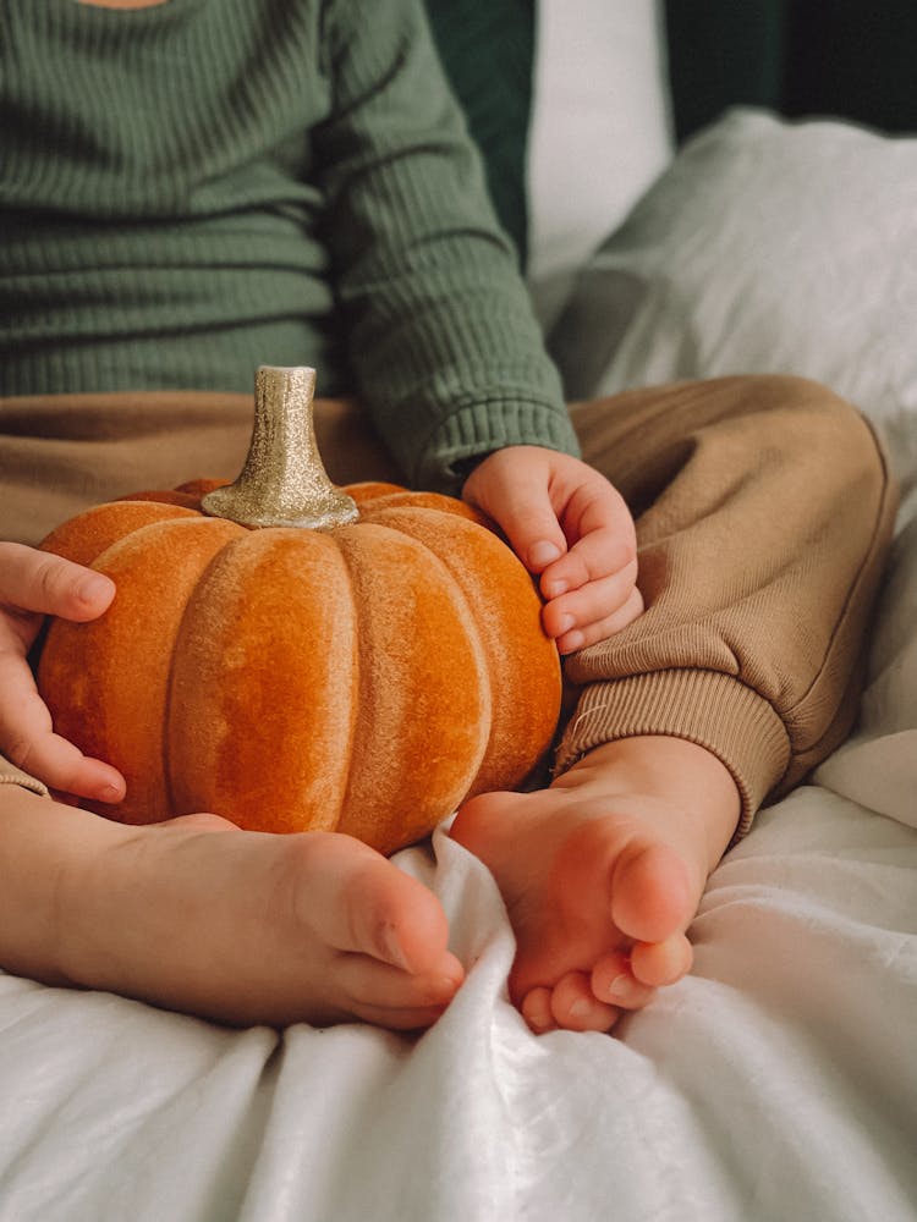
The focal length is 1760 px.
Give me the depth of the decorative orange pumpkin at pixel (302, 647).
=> 21.2 inches
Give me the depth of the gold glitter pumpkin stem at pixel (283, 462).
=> 23.7 inches
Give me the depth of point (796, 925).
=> 19.7 inches
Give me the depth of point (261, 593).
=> 21.4 inches
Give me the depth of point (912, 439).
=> 30.8 inches
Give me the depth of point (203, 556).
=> 22.3 inches
